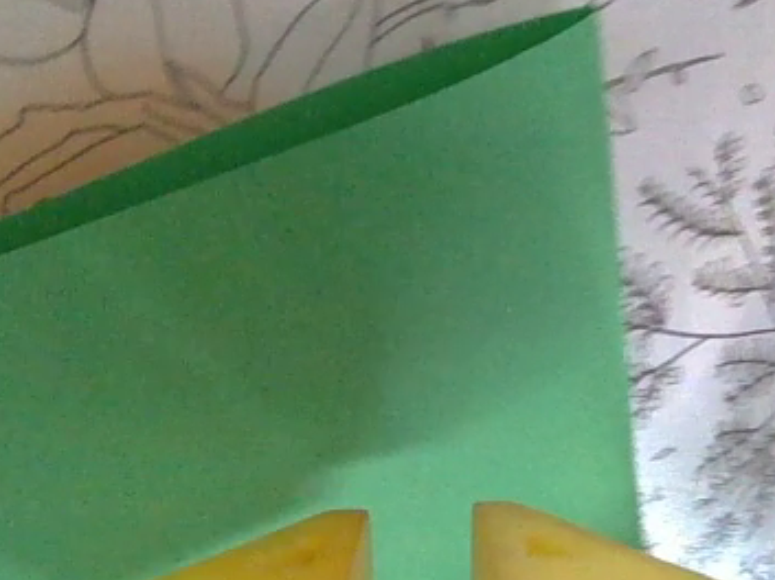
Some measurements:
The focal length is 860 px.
Need to align with the sheet seen at (246, 343): what's my horizontal and vertical correction?
A: left: 0.019m; up: 0.021m
B: left: 0.019m; down: 0.021m
Answer:
A: left: 0.019m; up: 0.021m
What forward distance along the gripper's axis separates the fingertips from the sheet seen at (246, 343) in m?
Answer:
0.009m
